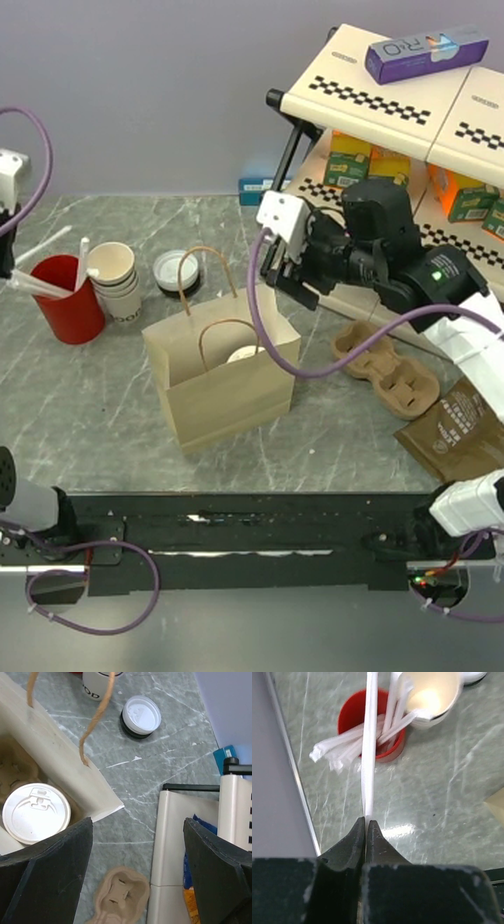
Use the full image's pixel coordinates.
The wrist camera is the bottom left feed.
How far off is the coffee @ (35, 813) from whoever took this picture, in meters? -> 0.307 m
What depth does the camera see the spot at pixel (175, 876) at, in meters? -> 0.494 m
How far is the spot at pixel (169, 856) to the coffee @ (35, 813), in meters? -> 0.322 m
